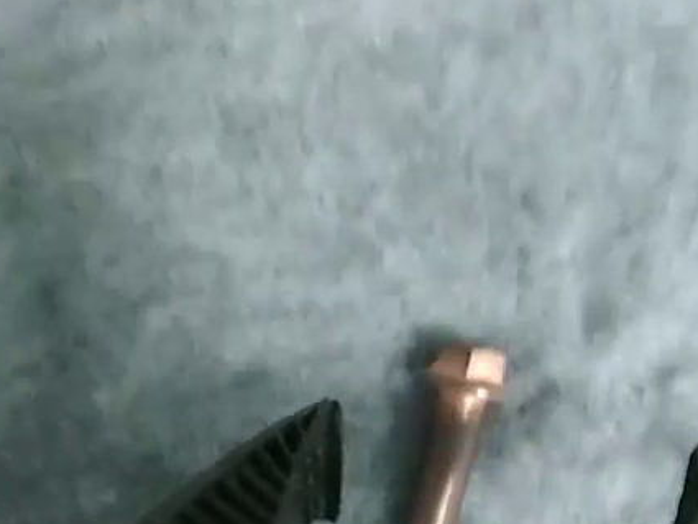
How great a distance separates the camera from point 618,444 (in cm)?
14.4

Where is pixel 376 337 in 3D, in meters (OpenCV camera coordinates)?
(0.006, 0.016, 0.153)

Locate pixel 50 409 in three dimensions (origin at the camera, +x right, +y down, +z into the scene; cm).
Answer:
(-6.1, 3.0, 15.5)

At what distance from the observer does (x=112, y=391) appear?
6.10 inches

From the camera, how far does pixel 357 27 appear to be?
0.168 meters

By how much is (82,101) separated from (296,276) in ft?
0.204

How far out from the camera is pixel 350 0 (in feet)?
0.554

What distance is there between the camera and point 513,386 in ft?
0.488

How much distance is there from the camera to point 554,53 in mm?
163

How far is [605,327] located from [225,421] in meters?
0.080

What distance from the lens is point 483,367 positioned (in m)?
0.138

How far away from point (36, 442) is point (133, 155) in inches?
2.49

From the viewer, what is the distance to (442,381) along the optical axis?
14.4 centimetres

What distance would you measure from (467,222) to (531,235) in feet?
0.045

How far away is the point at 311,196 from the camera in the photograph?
161 millimetres

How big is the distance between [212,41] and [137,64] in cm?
1.8

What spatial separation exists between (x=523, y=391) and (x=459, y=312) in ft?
0.068

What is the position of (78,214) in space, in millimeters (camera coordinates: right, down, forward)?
(-58, -10, 163)

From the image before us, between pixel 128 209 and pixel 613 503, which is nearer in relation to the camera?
pixel 613 503

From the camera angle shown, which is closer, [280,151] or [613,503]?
[613,503]
